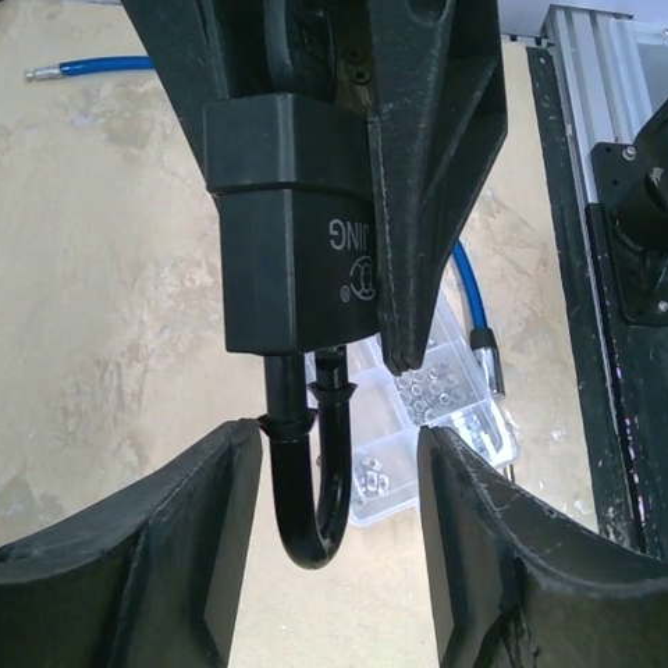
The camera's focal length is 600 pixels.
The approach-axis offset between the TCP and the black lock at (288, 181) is 0.013 metres.
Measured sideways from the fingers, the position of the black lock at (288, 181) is 0.007 metres left.
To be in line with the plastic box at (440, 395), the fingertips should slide 0.062 metres right.
